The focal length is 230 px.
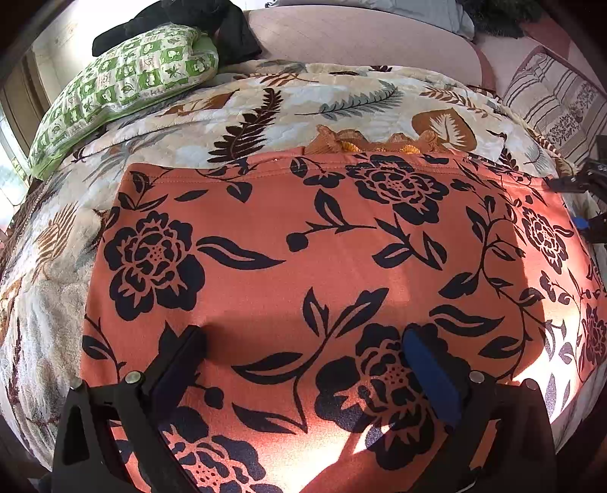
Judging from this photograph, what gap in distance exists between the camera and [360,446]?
70 millimetres

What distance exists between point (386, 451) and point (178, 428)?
9.2 cm

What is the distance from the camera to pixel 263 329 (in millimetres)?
102

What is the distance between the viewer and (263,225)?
0.430ft

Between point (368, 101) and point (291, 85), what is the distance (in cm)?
13.5

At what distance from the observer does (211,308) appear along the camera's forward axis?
0.350 feet

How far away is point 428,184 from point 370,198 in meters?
0.056

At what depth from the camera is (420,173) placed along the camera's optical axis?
159 mm

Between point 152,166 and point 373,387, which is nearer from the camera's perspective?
point 373,387

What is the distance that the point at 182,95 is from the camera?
13.39 inches

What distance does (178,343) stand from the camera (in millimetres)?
84

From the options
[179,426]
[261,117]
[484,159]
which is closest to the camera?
[179,426]

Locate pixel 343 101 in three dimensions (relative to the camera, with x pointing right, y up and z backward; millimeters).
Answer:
(62, 241, -288)

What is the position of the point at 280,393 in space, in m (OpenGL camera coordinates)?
(-0.009, -0.056, -0.086)

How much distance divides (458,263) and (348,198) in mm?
80

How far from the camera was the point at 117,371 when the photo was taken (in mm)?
85

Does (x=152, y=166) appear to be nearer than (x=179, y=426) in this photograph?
No

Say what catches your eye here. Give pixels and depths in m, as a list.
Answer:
- orange floral garment (304, 247): 0.122 m
- leaf-print bedspread (266, 110): 0.269 m
